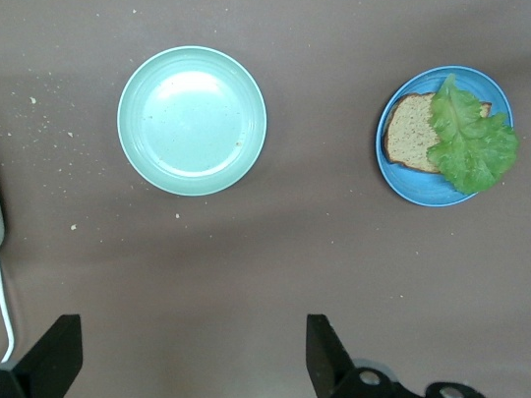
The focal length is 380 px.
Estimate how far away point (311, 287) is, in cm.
58.9
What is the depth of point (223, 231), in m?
0.56
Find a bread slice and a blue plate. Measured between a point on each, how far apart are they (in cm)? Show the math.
Bread slice: at (409, 135), depth ≈ 53.0 cm
Blue plate: at (191, 109), depth ≈ 52.2 cm
Difference across the image ≈ 30.6 cm
Depth difference = 53.0 - 52.2 = 0.8 cm
Total distance = √(difference across the image² + depth difference²) = √(30.6² + 0.8²) = 30.6 cm
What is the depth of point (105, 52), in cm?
50.5
